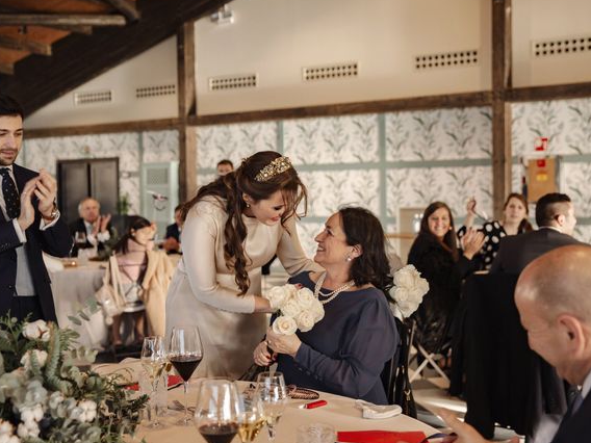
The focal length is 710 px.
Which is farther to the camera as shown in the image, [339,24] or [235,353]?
[339,24]

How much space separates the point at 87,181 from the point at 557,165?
26.0ft

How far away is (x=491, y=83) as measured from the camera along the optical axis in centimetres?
923

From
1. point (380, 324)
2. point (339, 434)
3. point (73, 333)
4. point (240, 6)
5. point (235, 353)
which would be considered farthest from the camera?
point (240, 6)

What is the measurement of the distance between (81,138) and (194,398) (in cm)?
1138

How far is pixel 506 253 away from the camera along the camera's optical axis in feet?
15.7

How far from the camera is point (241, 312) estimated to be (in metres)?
2.93

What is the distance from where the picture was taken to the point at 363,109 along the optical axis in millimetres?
9883

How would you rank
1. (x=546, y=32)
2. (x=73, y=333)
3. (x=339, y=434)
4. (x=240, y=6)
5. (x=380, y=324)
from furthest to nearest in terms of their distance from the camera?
(x=240, y=6), (x=546, y=32), (x=380, y=324), (x=339, y=434), (x=73, y=333)

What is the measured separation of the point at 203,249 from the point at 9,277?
0.76 m

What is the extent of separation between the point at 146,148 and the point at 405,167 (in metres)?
4.59

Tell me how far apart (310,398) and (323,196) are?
28.6 ft

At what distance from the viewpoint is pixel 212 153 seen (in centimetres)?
1144

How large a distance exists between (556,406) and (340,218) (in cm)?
193

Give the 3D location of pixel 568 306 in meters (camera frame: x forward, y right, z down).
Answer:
(1.31, 0.51, 0.16)

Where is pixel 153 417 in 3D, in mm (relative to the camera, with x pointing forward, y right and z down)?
(1891, -376, 520)

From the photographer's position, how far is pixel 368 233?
2686mm

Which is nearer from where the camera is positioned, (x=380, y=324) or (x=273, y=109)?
(x=380, y=324)

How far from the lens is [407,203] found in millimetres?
10206

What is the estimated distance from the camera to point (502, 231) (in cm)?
658

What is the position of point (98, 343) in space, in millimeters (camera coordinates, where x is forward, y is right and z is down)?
(6575, -1817, 1126)

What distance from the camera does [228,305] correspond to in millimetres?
2893

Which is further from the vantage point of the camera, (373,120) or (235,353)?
(373,120)
